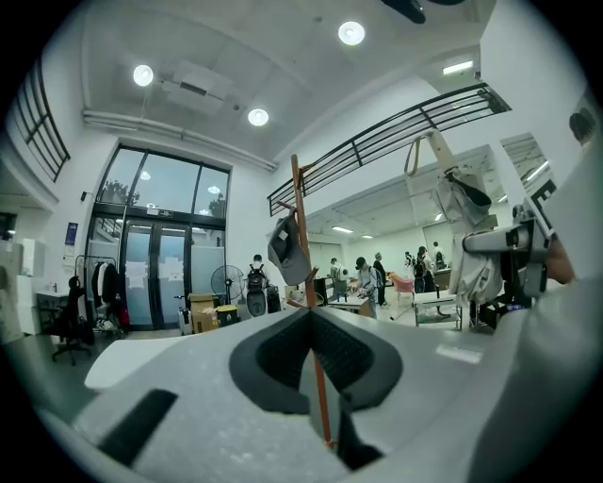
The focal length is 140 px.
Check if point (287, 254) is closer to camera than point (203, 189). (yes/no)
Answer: yes
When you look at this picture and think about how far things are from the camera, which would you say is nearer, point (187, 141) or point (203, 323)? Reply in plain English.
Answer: It's point (203, 323).
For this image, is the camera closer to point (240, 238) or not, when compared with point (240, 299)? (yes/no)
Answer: no
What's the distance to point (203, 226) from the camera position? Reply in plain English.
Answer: Around 10.9 ft.
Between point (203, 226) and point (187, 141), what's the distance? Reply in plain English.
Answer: The distance is about 8.4 ft.
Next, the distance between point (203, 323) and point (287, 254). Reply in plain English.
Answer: My estimate is 9.4 ft.
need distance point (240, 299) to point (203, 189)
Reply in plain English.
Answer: That's roughly 10.5 ft.
